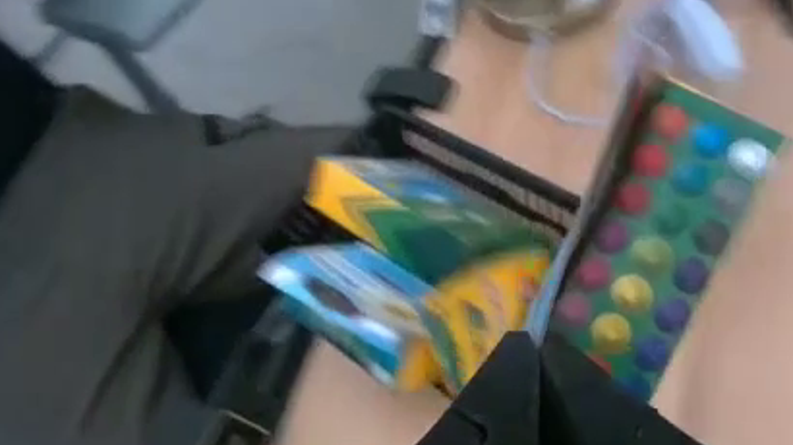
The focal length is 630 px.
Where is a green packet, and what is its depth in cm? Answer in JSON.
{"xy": [662, 229], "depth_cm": 11.8}
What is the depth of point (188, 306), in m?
0.709
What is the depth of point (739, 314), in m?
0.315
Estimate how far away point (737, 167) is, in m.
0.116
